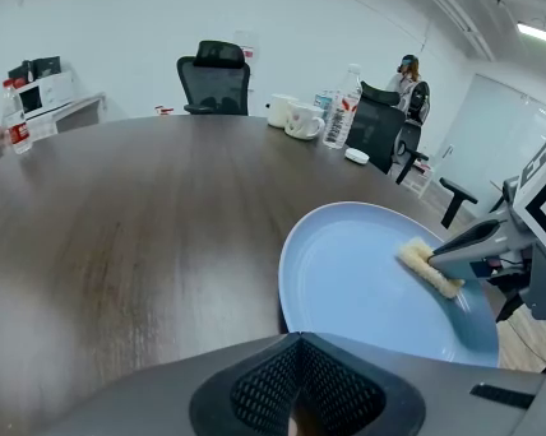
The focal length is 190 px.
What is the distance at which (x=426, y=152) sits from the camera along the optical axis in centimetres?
318.7

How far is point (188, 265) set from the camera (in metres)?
0.178

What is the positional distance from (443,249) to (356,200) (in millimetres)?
168

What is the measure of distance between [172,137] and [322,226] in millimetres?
421

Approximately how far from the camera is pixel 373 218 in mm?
247

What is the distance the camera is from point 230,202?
264mm

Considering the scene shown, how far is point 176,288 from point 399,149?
193.4cm

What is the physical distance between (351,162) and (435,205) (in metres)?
3.148

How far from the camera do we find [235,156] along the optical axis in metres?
0.384

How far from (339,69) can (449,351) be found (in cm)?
323.3

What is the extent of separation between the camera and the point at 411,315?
0.154 meters

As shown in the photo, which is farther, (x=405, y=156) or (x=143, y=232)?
(x=405, y=156)

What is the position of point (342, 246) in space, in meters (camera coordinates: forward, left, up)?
(0.215, -0.081, -0.033)

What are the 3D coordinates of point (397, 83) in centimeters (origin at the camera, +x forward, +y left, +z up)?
(223.3, -173.3, 204.9)

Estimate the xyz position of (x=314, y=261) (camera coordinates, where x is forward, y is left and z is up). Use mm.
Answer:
(191, -42, -45)

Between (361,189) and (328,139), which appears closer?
(361,189)

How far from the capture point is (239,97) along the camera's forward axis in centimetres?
143.1

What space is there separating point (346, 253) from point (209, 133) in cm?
44.8

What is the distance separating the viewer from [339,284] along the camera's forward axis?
17.6 cm

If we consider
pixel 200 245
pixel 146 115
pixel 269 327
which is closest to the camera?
pixel 269 327

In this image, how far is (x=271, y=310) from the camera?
153 millimetres

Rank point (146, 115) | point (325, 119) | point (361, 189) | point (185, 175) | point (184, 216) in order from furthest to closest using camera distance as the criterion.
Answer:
point (146, 115), point (325, 119), point (361, 189), point (185, 175), point (184, 216)

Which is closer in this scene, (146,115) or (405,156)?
(405,156)
